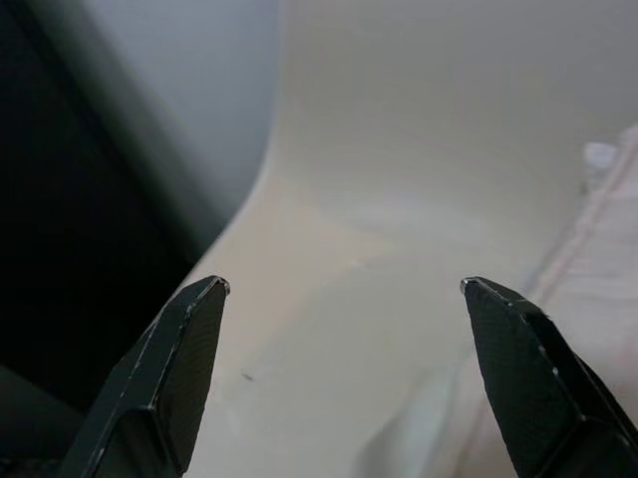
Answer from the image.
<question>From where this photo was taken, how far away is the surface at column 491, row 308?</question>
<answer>Somewhere near 9.8 centimeters.</answer>
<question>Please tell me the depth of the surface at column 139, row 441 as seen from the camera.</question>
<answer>It's 6.8 centimeters away.</answer>
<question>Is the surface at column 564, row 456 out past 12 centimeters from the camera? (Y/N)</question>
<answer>N.</answer>
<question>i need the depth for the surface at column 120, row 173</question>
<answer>Its depth is about 91.6 centimeters.</answer>
